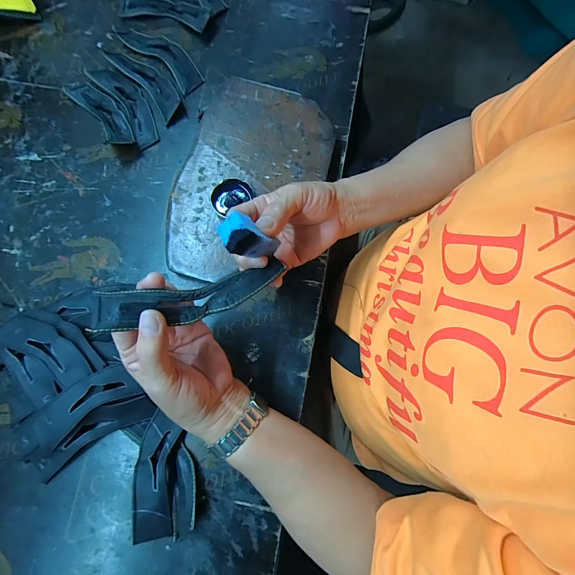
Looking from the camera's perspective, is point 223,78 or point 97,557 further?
point 223,78

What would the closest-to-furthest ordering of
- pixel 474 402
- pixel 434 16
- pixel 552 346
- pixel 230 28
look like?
pixel 552 346 < pixel 474 402 < pixel 230 28 < pixel 434 16

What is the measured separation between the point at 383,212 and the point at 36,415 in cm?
40.9

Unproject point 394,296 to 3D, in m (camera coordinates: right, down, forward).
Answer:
(0.097, 0.008, 0.265)

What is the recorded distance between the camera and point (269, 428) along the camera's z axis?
10.44 inches

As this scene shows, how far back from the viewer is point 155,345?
20.6cm

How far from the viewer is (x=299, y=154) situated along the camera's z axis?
0.363 meters

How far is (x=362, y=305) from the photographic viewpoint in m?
0.335

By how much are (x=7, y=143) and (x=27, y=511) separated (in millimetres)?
447

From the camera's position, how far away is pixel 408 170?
308 mm

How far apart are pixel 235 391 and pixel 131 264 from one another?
20.7 cm

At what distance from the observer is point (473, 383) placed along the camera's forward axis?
17.8 cm

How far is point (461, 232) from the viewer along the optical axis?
21.8 cm

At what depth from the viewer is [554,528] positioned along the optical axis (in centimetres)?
14.1

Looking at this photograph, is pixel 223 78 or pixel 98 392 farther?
pixel 223 78

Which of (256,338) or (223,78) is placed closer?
(256,338)

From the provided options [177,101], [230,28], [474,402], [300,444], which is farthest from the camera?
[230,28]

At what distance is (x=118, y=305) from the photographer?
209mm

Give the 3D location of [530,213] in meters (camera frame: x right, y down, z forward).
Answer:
(0.149, -0.045, 0.180)

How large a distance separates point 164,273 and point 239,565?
12.28 inches

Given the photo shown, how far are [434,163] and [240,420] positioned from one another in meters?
0.317

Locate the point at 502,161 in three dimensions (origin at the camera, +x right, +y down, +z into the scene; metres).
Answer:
(0.156, -0.091, 0.213)

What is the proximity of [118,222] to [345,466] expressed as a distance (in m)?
0.378
